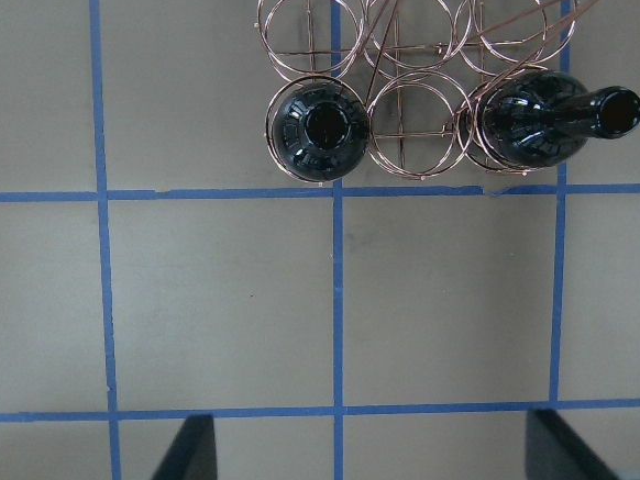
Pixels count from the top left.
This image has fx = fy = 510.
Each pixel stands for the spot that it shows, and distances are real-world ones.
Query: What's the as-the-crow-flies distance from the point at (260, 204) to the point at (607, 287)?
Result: Approximately 38.4 cm
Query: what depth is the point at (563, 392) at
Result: Approximately 55.6 cm
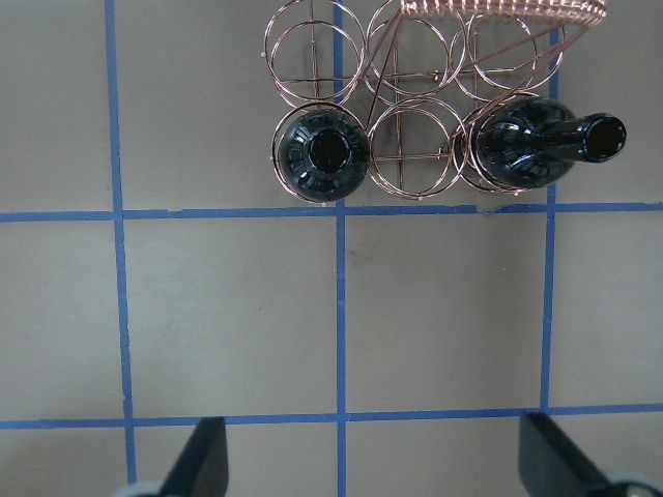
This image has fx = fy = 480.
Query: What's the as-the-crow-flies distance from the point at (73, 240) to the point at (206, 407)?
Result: Approximately 23.9 cm
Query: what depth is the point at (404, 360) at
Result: Approximately 55.0 cm
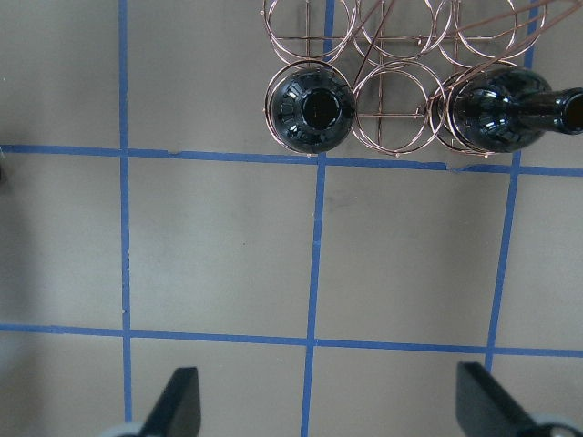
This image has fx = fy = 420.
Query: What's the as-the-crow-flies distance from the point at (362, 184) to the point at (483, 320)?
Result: Approximately 24.0 cm
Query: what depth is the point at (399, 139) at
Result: Approximately 51.0 cm
